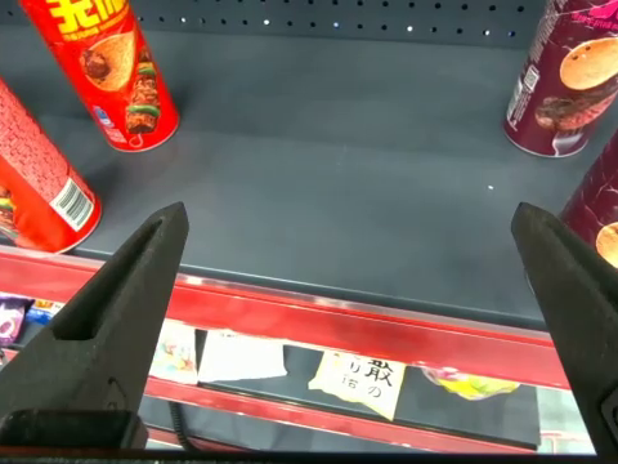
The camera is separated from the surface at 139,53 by 321 millimeters.
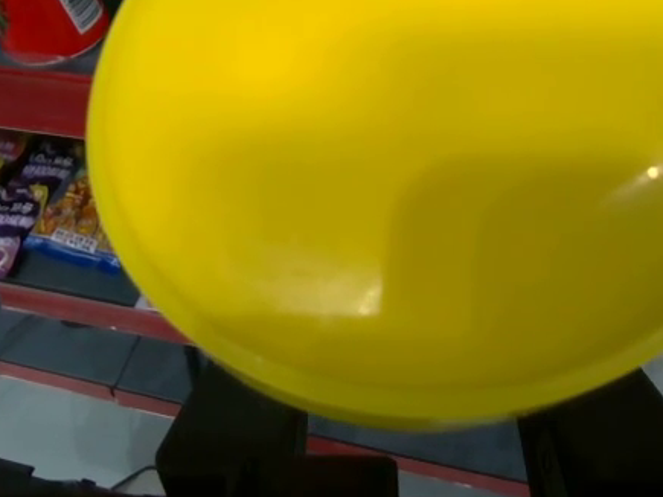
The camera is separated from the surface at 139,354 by 1076 millimeters.
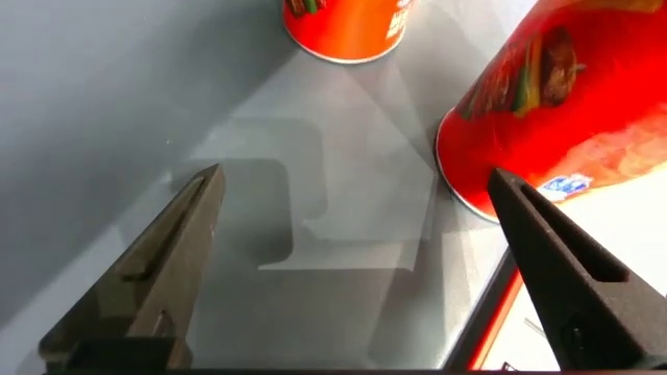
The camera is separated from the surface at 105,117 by 156 millimeters.
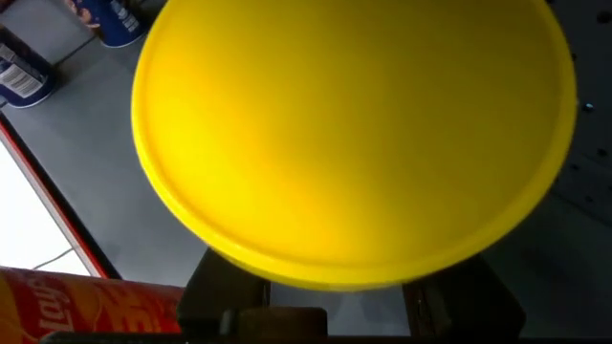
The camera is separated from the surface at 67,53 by 404 millimeters.
